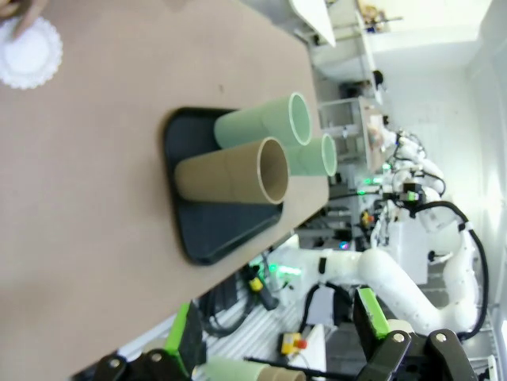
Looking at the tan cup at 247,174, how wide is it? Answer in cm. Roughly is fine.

7 cm

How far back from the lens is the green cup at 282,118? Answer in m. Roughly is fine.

0.43 m

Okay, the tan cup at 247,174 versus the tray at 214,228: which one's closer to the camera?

The tan cup

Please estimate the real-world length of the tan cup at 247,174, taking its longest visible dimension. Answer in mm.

167 mm

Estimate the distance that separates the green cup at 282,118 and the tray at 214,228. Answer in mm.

220 mm

